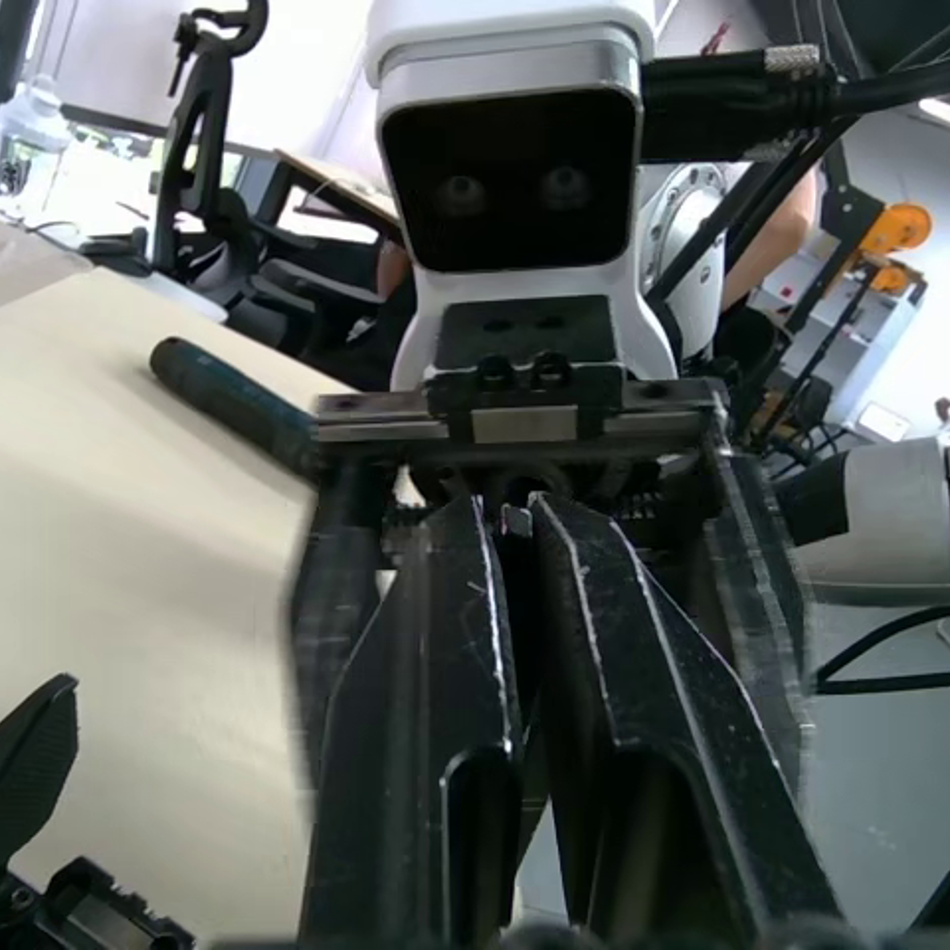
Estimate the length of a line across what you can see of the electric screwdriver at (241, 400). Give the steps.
Physical size ≈ 3.7 cm
Edge pixels: (225, 426), (254, 381)
Size in pixels = √((254 − 225)² + (426 − 381)²) = 54 px
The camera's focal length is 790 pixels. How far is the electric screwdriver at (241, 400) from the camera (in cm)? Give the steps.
Distance from the camera = focal length × physical size ÷ size in pixels = 790 × 3.7 ÷ 54 = 54.1 cm
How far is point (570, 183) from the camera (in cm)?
12.3
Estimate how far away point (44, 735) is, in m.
0.158
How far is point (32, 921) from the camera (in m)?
0.153
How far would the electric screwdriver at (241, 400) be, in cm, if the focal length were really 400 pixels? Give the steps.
Distance from the camera = focal length × physical size ÷ size in pixels = 400 × 3.7 ÷ 54 = 27.4 cm
